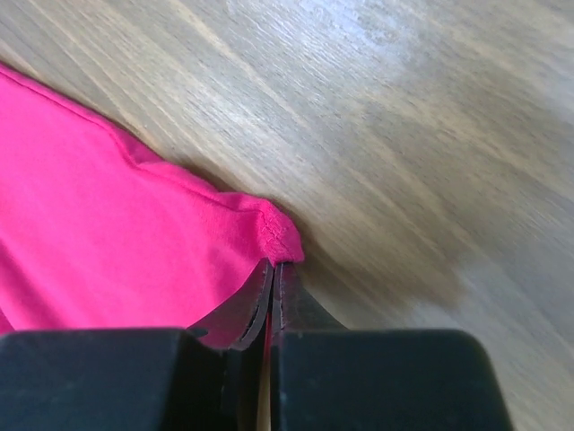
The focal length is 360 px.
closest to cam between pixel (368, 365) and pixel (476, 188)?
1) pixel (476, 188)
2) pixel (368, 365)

2)

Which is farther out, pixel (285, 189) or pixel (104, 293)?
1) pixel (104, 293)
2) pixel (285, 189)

1)

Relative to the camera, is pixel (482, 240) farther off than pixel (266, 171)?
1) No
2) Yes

1)

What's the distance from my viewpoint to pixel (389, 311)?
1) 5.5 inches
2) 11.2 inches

1)

